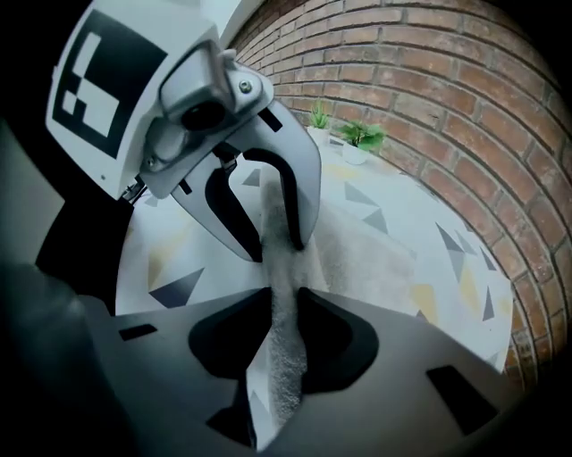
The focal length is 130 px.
What distance is point [387, 180] from the camera at?
A. 35.8 cm B. 16.5 cm C. 24.3 cm
C. 24.3 cm
Where along the depth axis is point [347, 241], counting from the camera?
A. 14.5 cm B. 9.3 cm C. 35.5 cm D. 22.7 cm
A. 14.5 cm
Which is farther away in this picture, point [356, 218] or point [392, 152]?
A. point [392, 152] B. point [356, 218]
A. point [392, 152]
point [392, 195] further than 50 cm from cam
A. No B. Yes
A. No
How far is point [387, 180] away from point [392, 152]?
A. 5.8 cm B. 10.9 cm
B. 10.9 cm
depth of point [313, 282]
A. 7.1 cm B. 4.2 cm C. 12.0 cm D. 2.4 cm
C. 12.0 cm
